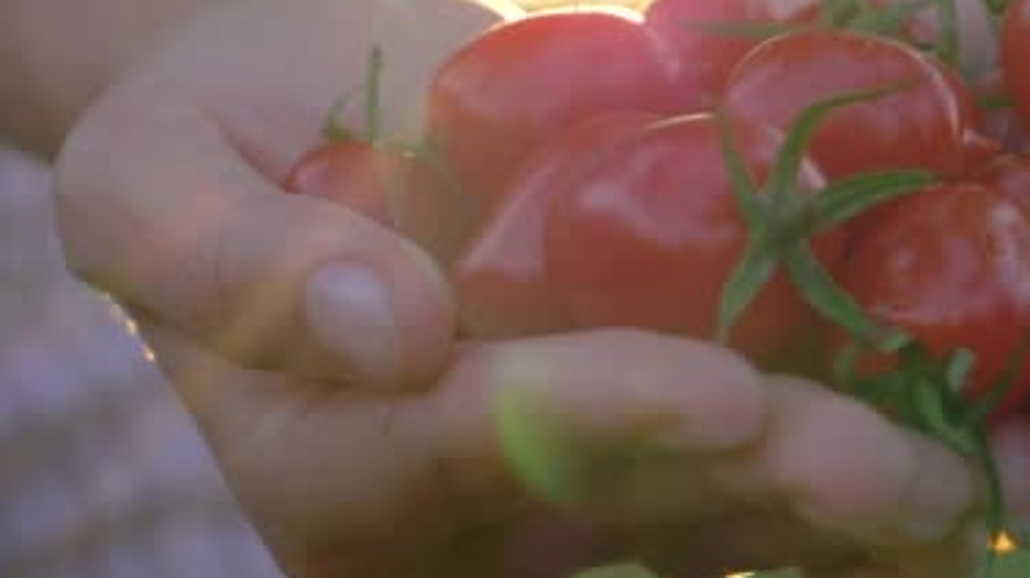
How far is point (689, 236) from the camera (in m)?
0.330
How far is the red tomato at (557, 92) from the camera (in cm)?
38.0
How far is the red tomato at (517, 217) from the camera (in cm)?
34.8
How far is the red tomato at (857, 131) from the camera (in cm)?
34.9
